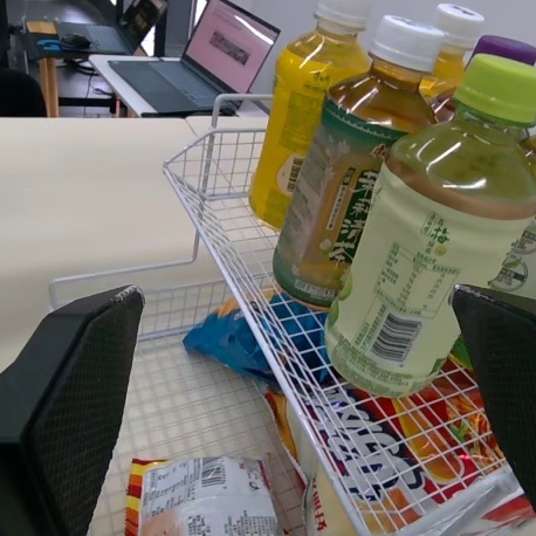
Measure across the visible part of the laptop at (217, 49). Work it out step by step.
True size ≈ 36.8 cm
Opposite edges: (145, 99), (262, 20)
Apparent size = √((262 - 145)² + (99 - 20)²) = 141 px
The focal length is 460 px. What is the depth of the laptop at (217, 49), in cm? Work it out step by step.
Distance = focal length · true size / apparent size = 460 · 36.8 / 141 = 120.1 cm
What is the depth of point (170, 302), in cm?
43.9
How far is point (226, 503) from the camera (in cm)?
26.5
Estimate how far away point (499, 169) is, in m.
0.161
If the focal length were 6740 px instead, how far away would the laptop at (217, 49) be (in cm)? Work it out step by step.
Distance = focal length · true size / apparent size = 6740 · 36.8 / 141 = 1759.1 cm
